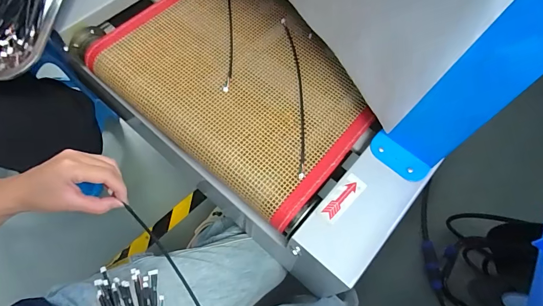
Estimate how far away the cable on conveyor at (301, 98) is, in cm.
49.5
